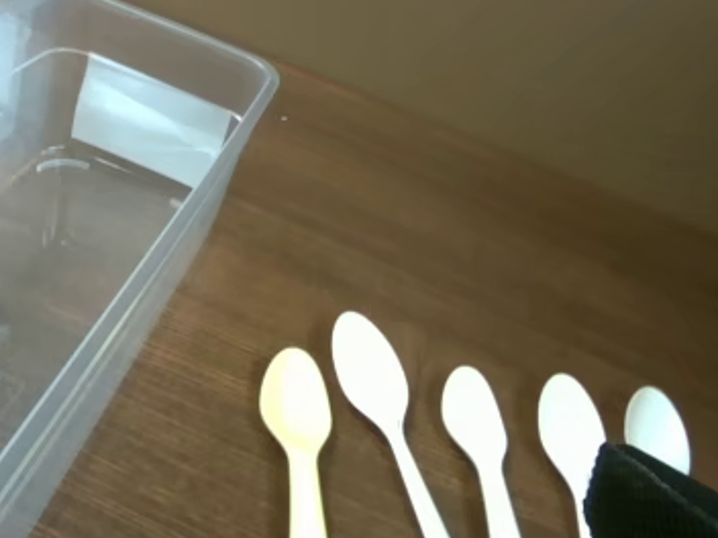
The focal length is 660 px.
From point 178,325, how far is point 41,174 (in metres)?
0.127

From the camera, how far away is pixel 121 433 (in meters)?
0.265

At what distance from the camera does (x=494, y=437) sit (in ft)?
1.123

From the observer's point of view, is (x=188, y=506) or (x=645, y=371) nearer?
(x=188, y=506)

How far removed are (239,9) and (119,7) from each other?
10.33 inches

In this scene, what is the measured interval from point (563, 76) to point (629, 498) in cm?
54.3

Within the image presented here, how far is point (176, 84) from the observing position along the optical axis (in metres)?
0.352

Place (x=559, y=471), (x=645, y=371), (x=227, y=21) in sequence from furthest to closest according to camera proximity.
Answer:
1. (x=227, y=21)
2. (x=645, y=371)
3. (x=559, y=471)

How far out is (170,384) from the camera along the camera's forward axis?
0.291 metres

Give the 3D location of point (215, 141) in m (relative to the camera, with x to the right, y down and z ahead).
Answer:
(-0.083, -0.073, 0.369)

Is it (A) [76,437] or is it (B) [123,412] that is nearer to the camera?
(A) [76,437]

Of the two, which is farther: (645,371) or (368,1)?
(368,1)

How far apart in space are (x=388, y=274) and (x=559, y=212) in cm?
21.7

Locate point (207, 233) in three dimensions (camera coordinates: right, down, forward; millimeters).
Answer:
(-88, -21, 373)

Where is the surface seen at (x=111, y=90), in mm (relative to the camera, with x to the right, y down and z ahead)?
(-141, -102, 357)

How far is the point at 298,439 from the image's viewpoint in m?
0.292

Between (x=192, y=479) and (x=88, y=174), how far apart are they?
198 mm

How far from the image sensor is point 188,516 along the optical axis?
25.1cm

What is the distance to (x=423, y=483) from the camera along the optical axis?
1.014ft

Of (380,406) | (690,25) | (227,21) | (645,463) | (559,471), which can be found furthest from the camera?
(227,21)

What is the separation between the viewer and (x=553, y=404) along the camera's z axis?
0.369m

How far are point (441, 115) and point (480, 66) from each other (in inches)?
2.20

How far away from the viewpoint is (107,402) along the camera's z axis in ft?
0.888
